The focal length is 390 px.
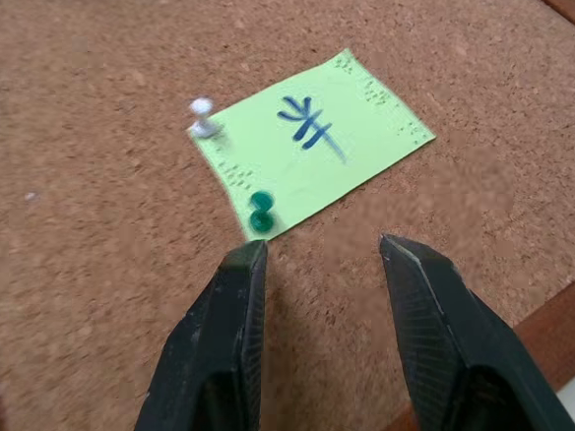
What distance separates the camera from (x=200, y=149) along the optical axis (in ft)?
0.441

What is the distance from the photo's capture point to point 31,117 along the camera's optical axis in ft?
0.444

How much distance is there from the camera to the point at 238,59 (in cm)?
15.5

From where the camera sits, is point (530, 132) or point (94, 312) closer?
point (94, 312)

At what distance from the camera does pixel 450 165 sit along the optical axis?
0.139m

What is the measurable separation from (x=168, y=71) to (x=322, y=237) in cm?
9.0

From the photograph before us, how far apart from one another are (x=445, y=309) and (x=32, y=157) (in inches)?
5.24

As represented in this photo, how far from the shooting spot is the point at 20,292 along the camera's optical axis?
109mm

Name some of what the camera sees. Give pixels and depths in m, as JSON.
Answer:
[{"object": "note", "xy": [312, 142], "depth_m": 0.139}, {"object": "pins", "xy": [261, 214], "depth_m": 0.118}]

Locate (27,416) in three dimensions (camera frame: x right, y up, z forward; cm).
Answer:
(-6.5, -5.0, 9.6)

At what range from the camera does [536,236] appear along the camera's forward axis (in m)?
0.129

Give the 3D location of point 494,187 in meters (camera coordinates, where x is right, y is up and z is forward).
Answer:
(0.074, 0.010, 0.136)

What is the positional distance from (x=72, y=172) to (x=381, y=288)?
0.106 metres

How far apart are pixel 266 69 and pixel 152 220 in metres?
0.076

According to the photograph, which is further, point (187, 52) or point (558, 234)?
point (187, 52)

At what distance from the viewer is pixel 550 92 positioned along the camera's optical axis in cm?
16.0

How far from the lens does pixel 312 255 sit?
0.120 m
